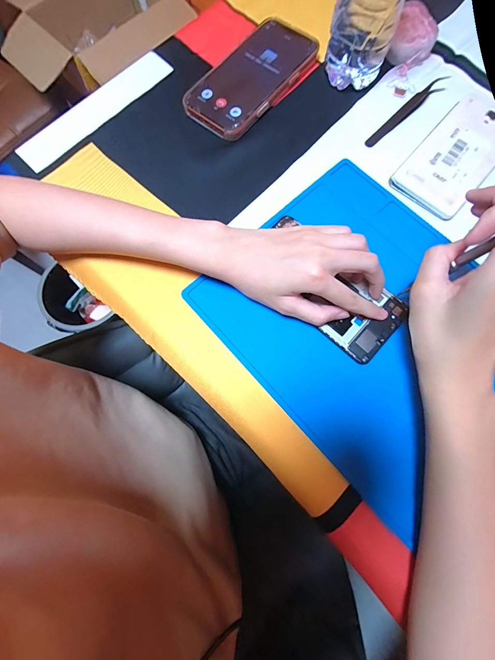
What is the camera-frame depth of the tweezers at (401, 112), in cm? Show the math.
Opposite edges: (364, 144), (447, 76)
Real span across the line of sight ≈ 11.7 cm
Span in the image = √((447 − 364)² + (144 − 76)²) = 107 px
Focal length ≈ 300 px
Depth = focal length × real span / span in the image = 300 × 11.7 / 107 = 32.8 cm
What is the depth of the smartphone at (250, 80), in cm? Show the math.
Opposite edges: (202, 126), (300, 31)
Real span across the line of sight ≈ 15.6 cm
Span in the image = √((300 − 202)² + (126 − 31)²) = 136 px
Depth = focal length × real span / span in the image = 300 × 15.6 / 136 = 34.4 cm
